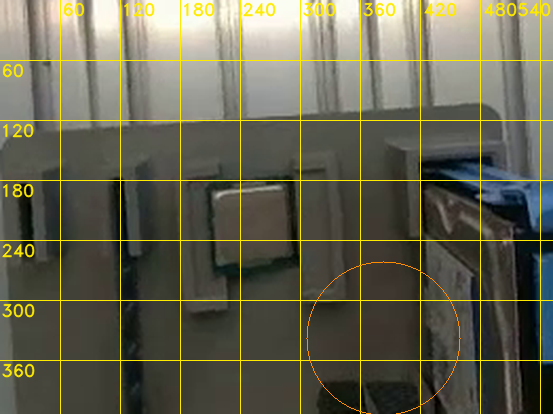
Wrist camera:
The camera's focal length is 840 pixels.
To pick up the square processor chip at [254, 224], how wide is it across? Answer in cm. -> 3.1
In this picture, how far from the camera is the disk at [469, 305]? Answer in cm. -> 24.7
